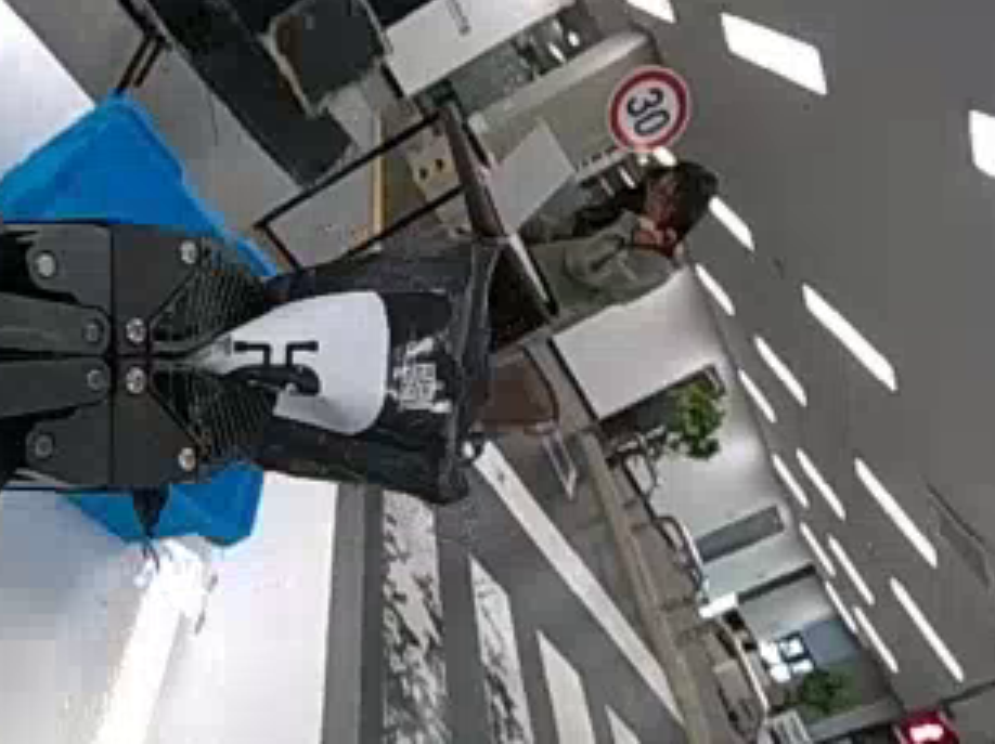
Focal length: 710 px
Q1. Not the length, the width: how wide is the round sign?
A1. 1.3 feet

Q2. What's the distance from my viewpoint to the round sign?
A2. 11.7 feet

